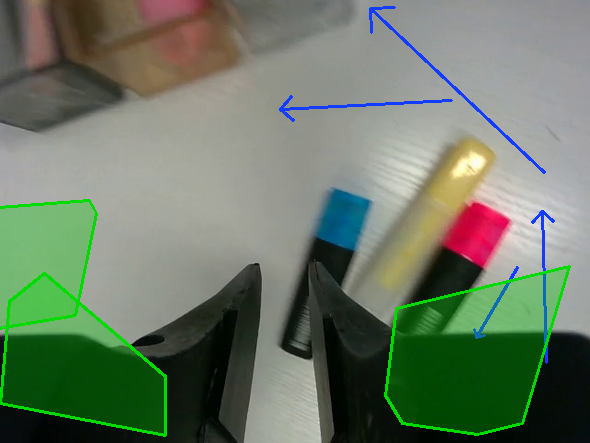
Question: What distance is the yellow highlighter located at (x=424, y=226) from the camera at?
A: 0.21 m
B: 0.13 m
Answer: A: 0.21 m

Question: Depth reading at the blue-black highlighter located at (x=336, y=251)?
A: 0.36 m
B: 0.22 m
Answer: B: 0.22 m

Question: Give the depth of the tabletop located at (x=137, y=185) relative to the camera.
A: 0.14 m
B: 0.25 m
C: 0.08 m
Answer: B: 0.25 m

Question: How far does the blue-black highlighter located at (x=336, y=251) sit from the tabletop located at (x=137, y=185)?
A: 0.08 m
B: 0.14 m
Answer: B: 0.14 m

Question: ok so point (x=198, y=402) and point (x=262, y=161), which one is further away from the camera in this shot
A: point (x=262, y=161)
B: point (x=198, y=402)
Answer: A: point (x=262, y=161)

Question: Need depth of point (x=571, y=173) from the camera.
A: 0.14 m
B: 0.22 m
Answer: B: 0.22 m

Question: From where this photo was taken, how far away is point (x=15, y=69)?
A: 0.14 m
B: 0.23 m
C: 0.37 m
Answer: B: 0.23 m

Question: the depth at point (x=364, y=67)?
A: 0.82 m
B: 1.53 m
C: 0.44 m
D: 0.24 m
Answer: D: 0.24 m

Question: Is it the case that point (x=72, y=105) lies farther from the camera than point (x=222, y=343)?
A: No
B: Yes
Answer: B: Yes

